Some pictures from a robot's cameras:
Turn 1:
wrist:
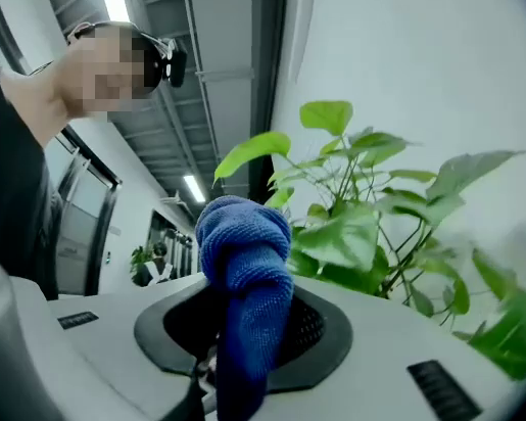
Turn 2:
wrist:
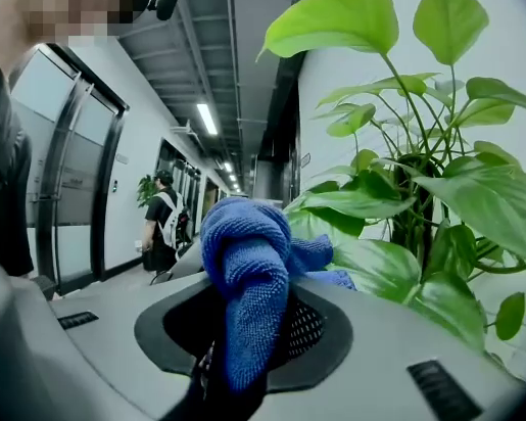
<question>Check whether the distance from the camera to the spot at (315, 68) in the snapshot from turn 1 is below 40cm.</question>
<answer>No.</answer>
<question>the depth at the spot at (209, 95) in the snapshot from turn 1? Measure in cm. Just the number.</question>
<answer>153</answer>
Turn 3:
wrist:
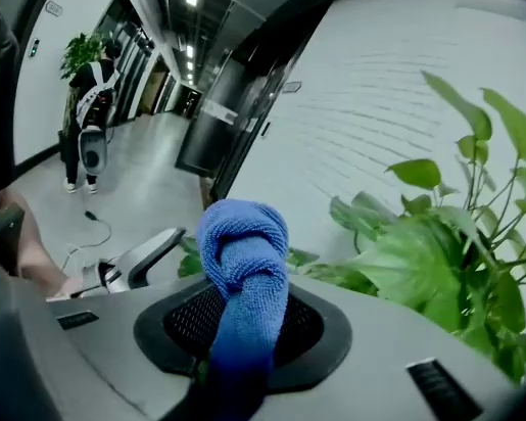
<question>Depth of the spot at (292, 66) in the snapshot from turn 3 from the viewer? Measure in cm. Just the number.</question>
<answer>128</answer>
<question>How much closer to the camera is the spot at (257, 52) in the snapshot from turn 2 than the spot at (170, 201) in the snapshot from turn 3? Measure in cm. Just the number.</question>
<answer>103</answer>
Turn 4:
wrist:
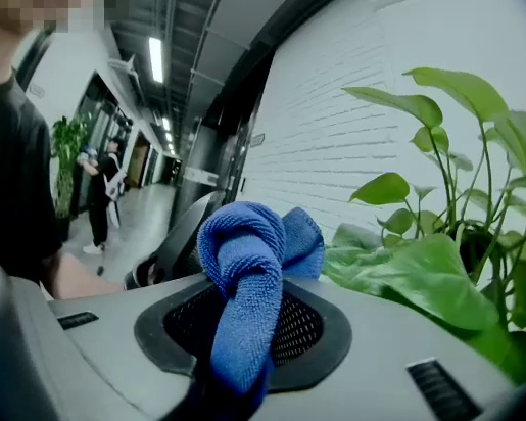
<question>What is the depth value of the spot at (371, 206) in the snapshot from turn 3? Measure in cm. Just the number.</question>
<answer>45</answer>
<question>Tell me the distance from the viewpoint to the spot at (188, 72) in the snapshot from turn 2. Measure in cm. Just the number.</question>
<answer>193</answer>
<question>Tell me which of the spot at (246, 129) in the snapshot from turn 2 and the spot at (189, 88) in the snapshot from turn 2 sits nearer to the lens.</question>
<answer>spot at (189, 88) in the snapshot from turn 2</answer>
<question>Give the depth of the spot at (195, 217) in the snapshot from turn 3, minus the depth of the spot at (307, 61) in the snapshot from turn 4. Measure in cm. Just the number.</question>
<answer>142</answer>
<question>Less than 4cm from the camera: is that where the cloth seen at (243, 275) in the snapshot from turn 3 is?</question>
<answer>No.</answer>
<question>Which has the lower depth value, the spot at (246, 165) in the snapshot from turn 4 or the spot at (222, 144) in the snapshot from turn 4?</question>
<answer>spot at (246, 165) in the snapshot from turn 4</answer>
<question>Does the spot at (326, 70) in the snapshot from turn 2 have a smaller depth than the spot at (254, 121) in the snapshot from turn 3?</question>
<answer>Yes.</answer>
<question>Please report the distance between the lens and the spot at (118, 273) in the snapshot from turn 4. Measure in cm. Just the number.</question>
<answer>177</answer>
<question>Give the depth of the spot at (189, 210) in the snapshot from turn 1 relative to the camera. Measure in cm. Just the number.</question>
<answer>470</answer>
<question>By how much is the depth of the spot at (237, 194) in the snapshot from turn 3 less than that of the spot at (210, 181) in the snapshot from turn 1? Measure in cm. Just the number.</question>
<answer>228</answer>
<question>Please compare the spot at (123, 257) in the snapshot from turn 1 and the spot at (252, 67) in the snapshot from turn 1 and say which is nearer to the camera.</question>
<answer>spot at (252, 67) in the snapshot from turn 1</answer>
